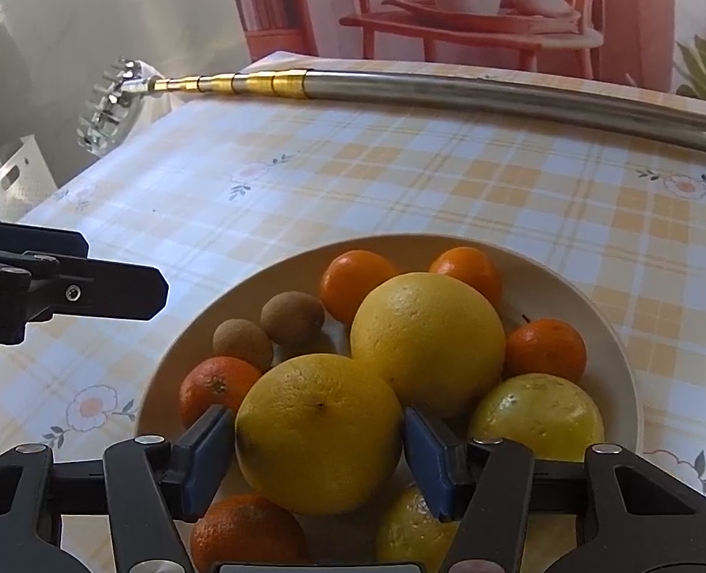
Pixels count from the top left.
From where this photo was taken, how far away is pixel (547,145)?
38 cm
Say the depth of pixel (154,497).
7 cm
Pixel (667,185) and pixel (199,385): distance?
31 cm
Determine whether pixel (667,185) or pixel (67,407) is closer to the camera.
pixel (67,407)
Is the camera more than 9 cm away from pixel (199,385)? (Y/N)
Y
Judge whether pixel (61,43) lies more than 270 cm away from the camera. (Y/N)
N
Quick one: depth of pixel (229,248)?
34 cm
